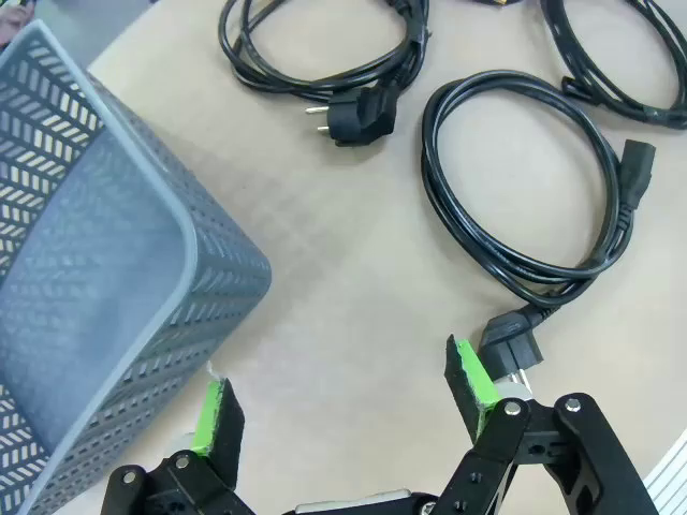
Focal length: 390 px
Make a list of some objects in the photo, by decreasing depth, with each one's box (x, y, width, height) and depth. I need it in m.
1. gray plastic basket: [0, 21, 271, 494], 0.255 m
2. black power cable: [219, 0, 210, 146], 0.218 m
3. black power cable: [541, 0, 146, 130], 0.218 m
4. black power cable: [422, 71, 233, 308], 0.202 m

